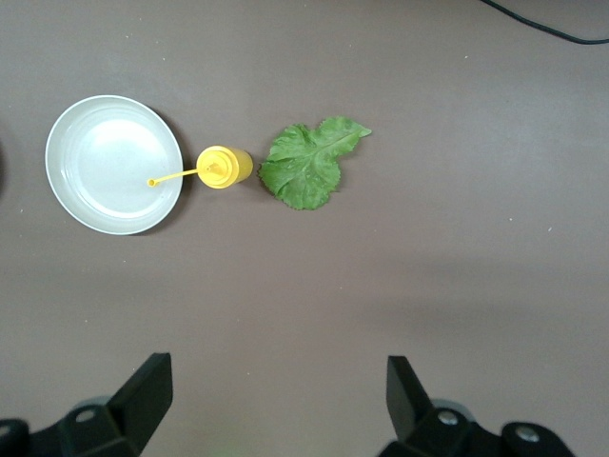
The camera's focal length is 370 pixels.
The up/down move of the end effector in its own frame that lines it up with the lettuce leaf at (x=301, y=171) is 10.1 centimeters up.
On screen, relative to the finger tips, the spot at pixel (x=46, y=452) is lower.
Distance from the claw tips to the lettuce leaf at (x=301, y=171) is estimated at 40.2 centimeters.
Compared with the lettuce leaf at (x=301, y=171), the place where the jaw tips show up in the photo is lower.
